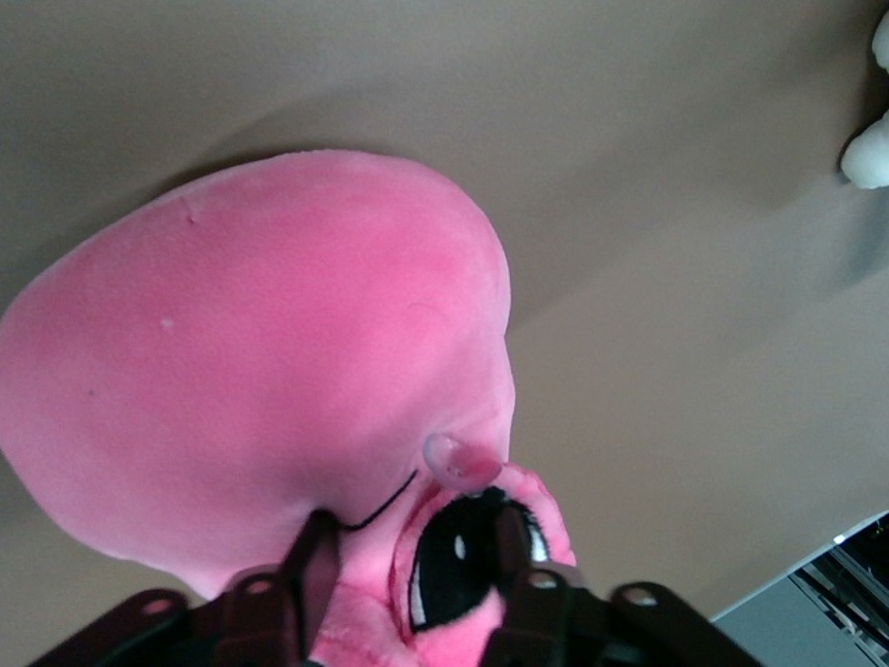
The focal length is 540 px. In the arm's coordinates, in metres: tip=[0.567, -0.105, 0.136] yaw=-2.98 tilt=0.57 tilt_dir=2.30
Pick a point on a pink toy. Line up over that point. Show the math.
Pink toy: pixel (270, 348)
Where the gripper would land: (412, 531)
Gap right in the picture ≈ -0.031 m
Gap up in the picture ≈ 0.040 m
Picture right, in the arm's axes = (cos(yaw), sin(yaw)) = (cos(-2.98), sin(-2.98)) = (-0.987, -0.161)
Picture up, in the arm's axes = (-sin(yaw), cos(yaw)) = (0.161, -0.987)
Move = gap right × picture right + gap up × picture up = -0.031 × (-0.987, -0.161) + 0.040 × (0.161, -0.987) = (0.037, -0.034) m
Goal = tip + move = (0.567, -0.105) + (0.037, -0.034) = (0.604, -0.139) m
Length of the move = √(0.037² + (-0.034)²) = 0.050 m
Lined up already (within 0.02 m)? 0.050 ≥ 0.02, so no
